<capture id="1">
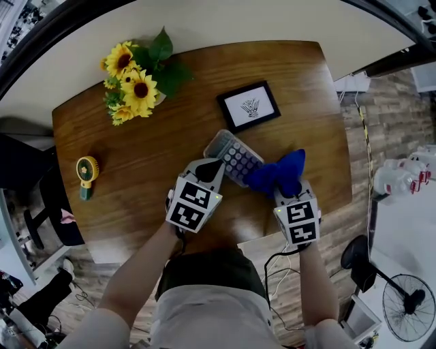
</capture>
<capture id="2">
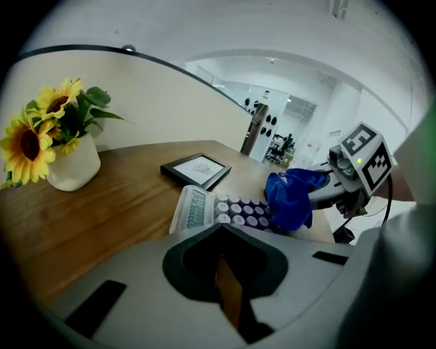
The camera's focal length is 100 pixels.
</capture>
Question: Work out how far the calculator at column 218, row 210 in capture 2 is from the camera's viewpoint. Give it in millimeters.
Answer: 139

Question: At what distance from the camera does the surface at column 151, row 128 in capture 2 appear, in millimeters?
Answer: 288

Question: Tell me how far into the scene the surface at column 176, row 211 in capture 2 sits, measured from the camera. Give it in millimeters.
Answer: 123

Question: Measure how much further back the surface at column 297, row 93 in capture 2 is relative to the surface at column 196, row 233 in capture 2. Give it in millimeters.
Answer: 1928

